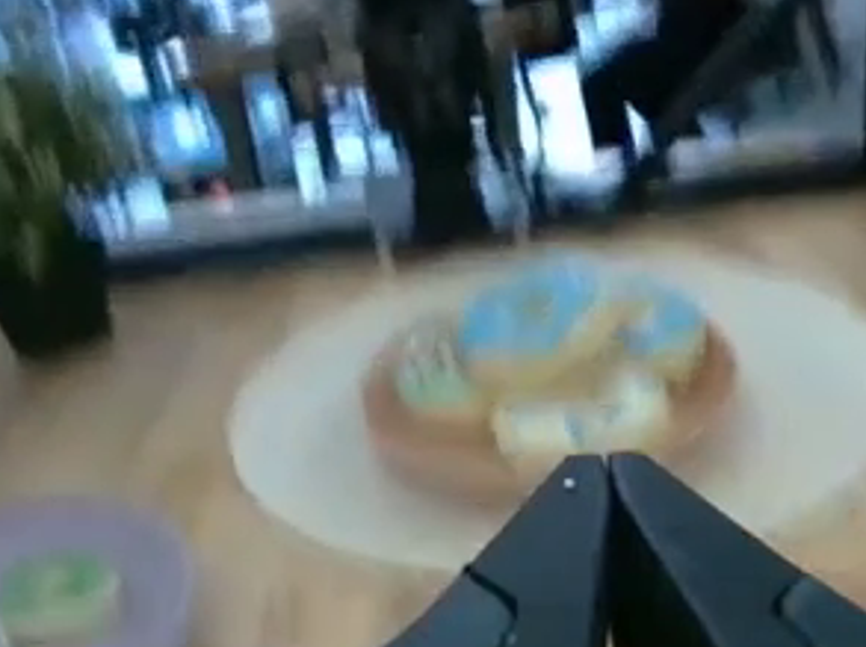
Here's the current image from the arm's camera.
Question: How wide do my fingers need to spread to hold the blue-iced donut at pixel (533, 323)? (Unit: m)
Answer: That'd be about 0.075 m.

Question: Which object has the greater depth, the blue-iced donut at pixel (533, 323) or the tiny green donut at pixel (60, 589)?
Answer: Probably the blue-iced donut.

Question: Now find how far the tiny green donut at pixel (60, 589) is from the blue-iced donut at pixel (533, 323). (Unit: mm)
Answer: approx 228 mm

